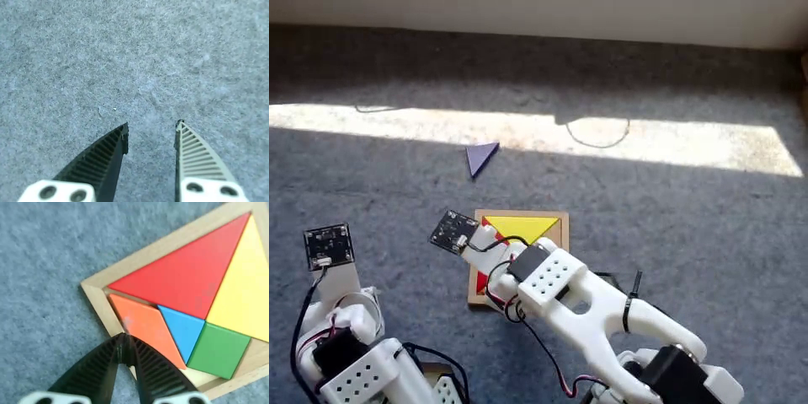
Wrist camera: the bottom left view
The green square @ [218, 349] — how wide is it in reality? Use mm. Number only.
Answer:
35
